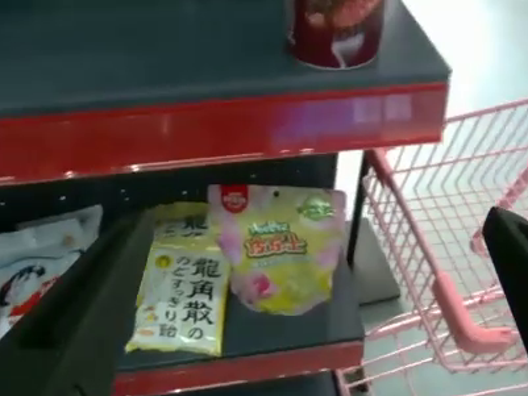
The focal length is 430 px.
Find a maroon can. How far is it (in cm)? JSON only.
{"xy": [335, 26], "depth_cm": 26.0}
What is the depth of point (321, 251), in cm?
54.8
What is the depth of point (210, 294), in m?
0.626
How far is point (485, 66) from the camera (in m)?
2.002
